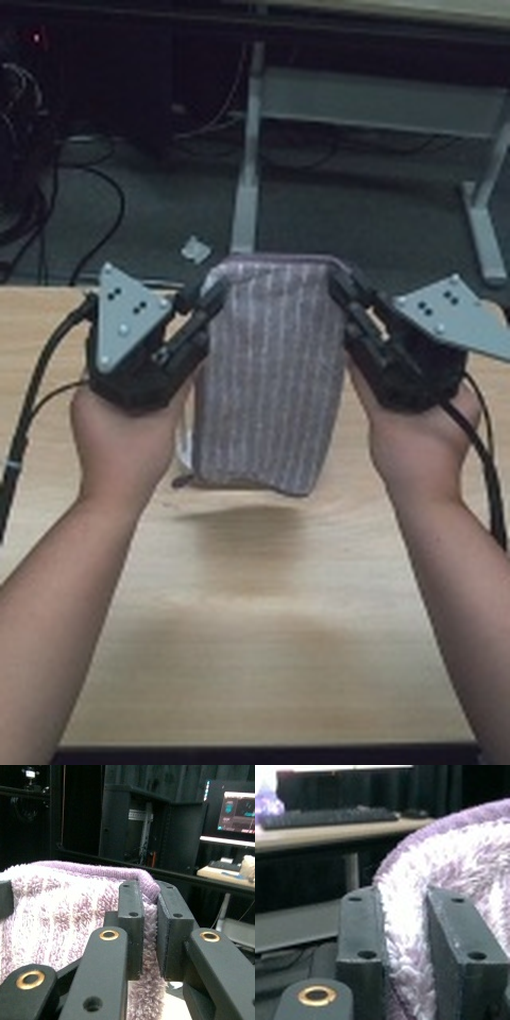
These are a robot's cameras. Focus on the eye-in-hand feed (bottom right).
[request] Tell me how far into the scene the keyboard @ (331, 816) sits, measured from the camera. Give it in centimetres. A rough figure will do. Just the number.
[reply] 148
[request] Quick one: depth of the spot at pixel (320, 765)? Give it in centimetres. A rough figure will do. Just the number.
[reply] 162
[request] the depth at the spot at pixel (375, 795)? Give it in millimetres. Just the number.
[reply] 2262
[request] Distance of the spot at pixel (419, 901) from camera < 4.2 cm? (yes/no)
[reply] no
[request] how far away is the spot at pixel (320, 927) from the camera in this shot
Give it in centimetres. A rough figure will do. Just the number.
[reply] 185
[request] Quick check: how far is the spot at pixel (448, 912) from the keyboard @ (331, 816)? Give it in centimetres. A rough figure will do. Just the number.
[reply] 142
